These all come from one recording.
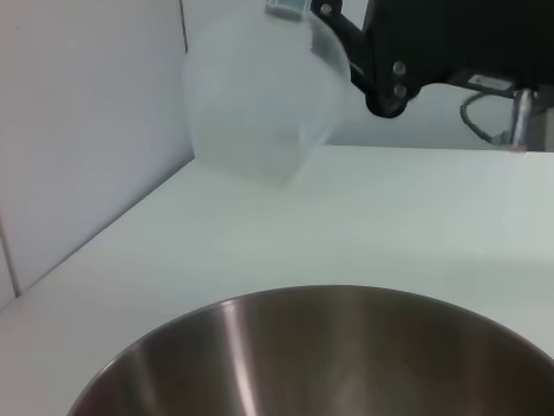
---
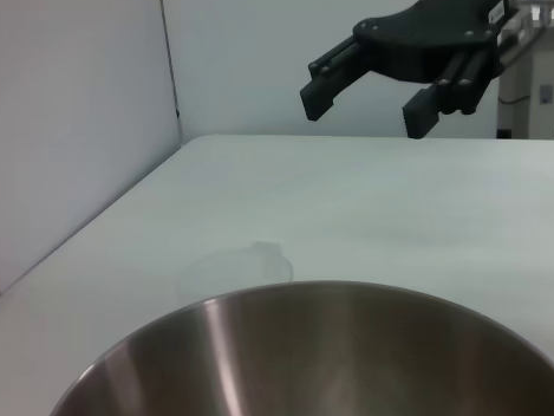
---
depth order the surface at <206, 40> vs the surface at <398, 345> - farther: the surface at <206, 40>
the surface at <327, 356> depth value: 39.3cm
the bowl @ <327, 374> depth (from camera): 39.3cm
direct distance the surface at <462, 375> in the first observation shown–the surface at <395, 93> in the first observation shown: 14.6cm
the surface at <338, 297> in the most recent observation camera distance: 39.2cm
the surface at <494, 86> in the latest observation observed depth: 87.0cm
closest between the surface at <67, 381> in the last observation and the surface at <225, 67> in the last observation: the surface at <67, 381> in the last observation
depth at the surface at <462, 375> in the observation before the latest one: 36.7cm
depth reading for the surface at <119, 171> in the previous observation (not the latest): 74.4cm
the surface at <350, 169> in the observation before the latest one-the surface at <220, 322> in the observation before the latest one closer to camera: the surface at <220, 322> in the observation before the latest one
